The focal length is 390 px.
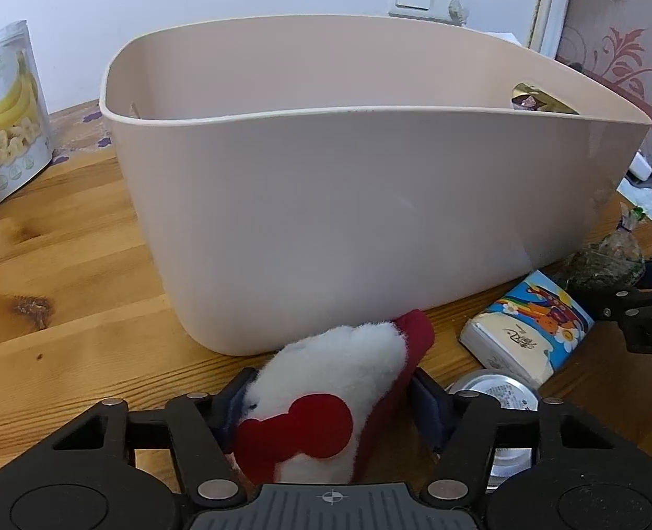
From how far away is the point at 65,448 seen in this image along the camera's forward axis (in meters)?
0.067

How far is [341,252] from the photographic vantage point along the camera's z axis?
5.12 inches

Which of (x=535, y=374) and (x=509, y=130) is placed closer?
(x=509, y=130)

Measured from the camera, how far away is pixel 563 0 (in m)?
0.573

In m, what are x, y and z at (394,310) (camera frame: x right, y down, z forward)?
(0.031, 0.021, 0.174)

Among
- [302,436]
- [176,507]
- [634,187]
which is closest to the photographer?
[176,507]

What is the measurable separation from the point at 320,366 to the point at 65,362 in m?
0.139

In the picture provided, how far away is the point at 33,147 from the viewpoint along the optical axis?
0.280 m

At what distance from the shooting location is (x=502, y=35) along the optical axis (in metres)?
0.381

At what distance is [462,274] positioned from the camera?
0.564 feet

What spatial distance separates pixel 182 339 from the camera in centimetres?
17.8

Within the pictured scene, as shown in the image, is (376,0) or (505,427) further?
(376,0)

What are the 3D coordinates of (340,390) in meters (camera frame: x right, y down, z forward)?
(0.004, 0.036, 0.110)

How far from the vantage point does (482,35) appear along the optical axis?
0.911 ft

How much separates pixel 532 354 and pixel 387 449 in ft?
0.256

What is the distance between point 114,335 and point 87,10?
0.462 metres

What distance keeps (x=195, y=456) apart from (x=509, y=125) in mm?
124

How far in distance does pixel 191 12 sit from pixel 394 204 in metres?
0.496

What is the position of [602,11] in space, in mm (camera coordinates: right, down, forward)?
(553, -525, 510)

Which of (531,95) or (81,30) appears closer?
(531,95)

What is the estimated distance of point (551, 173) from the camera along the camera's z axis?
0.450 ft

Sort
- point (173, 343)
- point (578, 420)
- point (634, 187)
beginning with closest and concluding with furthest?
point (578, 420), point (173, 343), point (634, 187)

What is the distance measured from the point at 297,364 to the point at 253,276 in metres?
0.032
